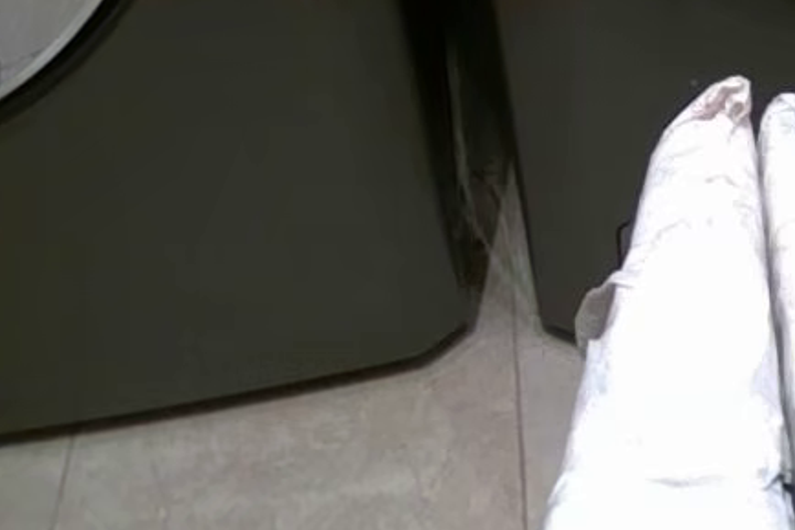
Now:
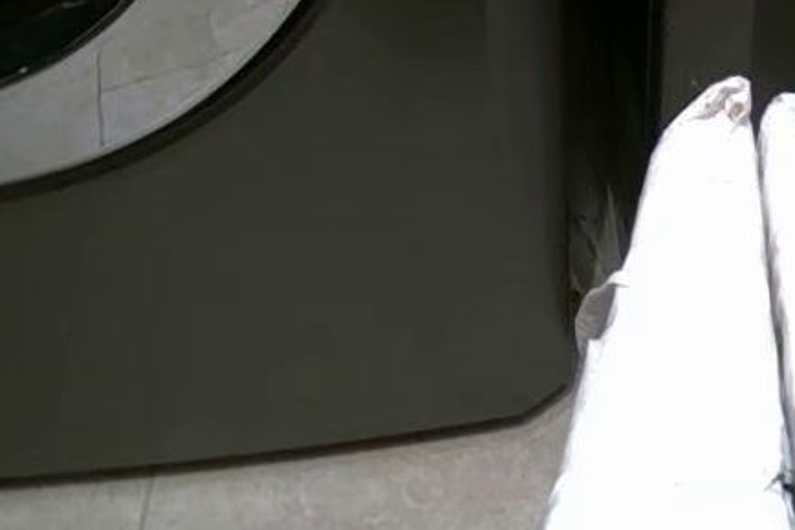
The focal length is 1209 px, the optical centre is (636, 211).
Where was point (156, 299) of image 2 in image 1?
[45, 259]
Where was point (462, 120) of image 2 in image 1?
[309, 67]
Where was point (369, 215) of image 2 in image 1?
[234, 165]
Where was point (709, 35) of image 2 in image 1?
out of view
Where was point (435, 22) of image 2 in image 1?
out of view
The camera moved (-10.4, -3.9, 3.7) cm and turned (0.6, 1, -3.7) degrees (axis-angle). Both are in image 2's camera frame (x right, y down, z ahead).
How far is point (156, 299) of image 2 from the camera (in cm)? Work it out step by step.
Same point in image 1: (45, 259)
Lens distortion: small
Corrected for the turn = (45, 259) rotated by (-0.6, -1, 3.7) degrees = (16, 233)
Shift in x = 16 - 156 = -140 px
Pixels from centre = 16 - 636 = -620 px
Depth = (focal length * move right - pixels from centre * move ahead) / shift = (1209 * (-10.4) - (-620) * 3.7) / (-140) = (-12573.6 - (-2294)) / (-140) = -10279.6 / (-140) = 73.4 cm
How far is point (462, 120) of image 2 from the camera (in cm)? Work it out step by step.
Same point in image 1: (309, 67)
Lens distortion: small
Corrected for the turn = (309, 67) rotated by (-0.6, -1, 3.7) degrees = (296, 58)
Shift in x = 296 - 462 = -166 px
Pixels from centre = 296 - 636 = -340 px
Depth = (focal length * move right - pixels from centre * move ahead) / shift = (1209 * (-10.4) - (-340) * 3.7) / (-166) = (-12573.6 - (-1258)) / (-166) = -11315.6 / (-166) = 68.2 cm
